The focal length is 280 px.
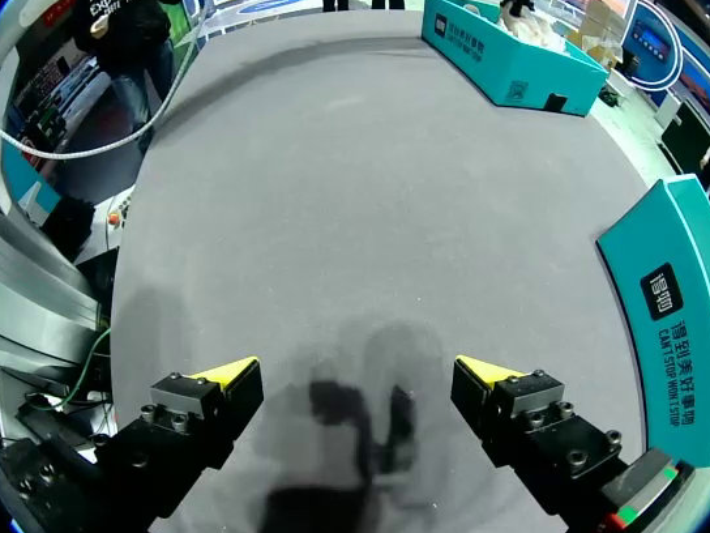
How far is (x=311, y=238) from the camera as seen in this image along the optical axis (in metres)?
0.277

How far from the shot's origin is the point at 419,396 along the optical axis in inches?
8.37

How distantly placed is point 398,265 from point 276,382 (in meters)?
0.156

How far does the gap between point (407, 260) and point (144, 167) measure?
44.2cm

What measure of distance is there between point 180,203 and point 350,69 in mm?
386

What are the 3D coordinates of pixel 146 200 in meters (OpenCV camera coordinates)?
(-0.303, -0.095, 0.311)

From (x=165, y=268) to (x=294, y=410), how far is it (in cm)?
21.4

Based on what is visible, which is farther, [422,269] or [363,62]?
[363,62]

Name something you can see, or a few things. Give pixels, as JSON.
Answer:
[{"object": "teal wall", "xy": [683, 315]}]

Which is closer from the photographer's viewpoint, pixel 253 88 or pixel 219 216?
pixel 219 216

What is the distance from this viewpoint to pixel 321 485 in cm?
17.9

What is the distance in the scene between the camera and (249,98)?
1.310 feet

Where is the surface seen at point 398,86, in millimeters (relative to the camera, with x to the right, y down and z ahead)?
(75, -309, 401)

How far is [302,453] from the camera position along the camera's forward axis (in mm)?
192

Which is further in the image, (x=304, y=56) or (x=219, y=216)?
(x=304, y=56)

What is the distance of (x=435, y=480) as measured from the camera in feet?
0.585

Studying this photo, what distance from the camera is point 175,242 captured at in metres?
0.279

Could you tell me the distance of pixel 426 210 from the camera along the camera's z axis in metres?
0.289
